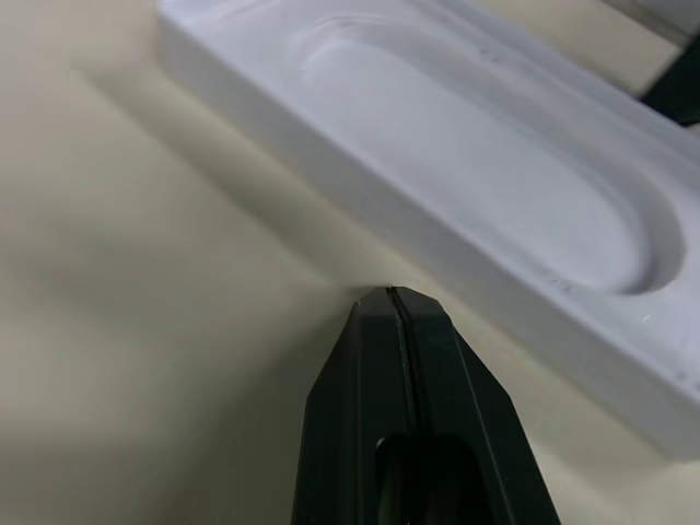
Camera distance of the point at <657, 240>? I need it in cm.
Depth: 12.9 cm.
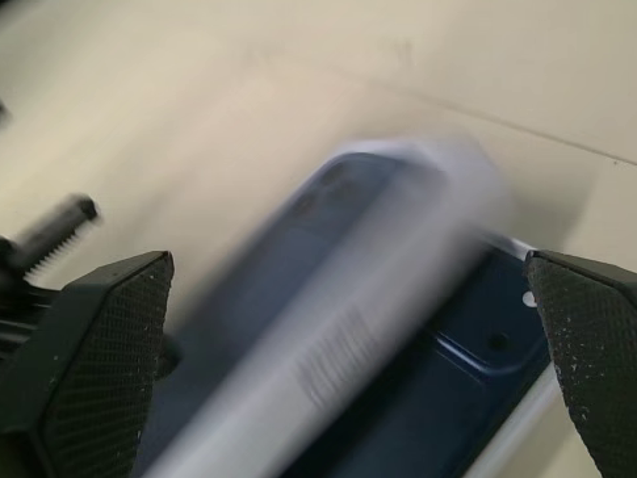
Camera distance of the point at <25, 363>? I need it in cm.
Depth: 6.1 cm.
